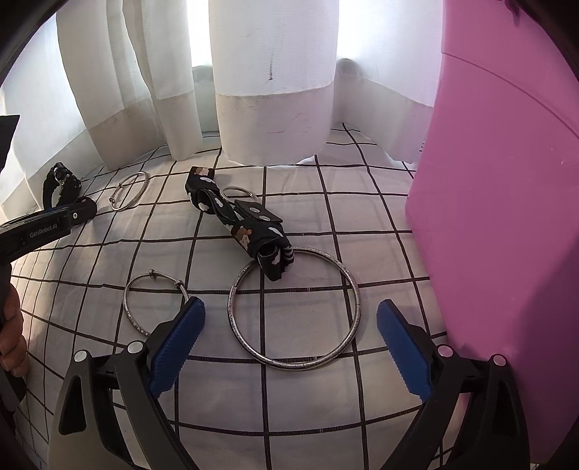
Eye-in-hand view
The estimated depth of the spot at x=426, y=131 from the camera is 156 mm.
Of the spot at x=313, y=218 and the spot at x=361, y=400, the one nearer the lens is the spot at x=361, y=400.
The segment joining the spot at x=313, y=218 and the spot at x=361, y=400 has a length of 117 mm.
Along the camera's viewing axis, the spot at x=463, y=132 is 67 mm out.
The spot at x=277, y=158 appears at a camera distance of 178 mm.
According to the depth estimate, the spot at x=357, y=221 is 150 mm from the camera.
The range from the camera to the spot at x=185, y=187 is 156 mm.
